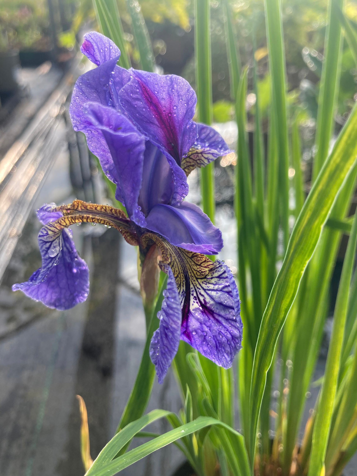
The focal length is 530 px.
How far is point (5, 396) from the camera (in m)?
0.315
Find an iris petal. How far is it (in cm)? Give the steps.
Location: (98, 93)
Edges: (101, 34), (106, 174)
Span in pixels = √((106 − 101)² + (174 − 34)²) = 140 px
Physical span ≈ 4.1 cm
Depth = focal length × physical span / span in pixels = 530 × 4.1 / 140 = 15.5 cm
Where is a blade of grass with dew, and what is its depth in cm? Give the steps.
Location: (247, 209)
Edges: (243, 72), (254, 346)
Span in pixels = √((254 − 243)² + (346 − 72)²) = 274 px
Physical span ≈ 11.2 cm
Depth = focal length × physical span / span in pixels = 530 × 11.2 / 274 = 21.7 cm
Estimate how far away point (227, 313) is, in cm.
14.7
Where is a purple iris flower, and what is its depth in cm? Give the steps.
Location: (151, 201)
Edges: (101, 34), (162, 377)
Span in pixels = √((162 − 101)² + (377 − 34)²) = 348 px
Physical span ≈ 10.2 cm
Depth = focal length × physical span / span in pixels = 530 × 10.2 / 348 = 15.5 cm
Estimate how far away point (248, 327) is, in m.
0.224
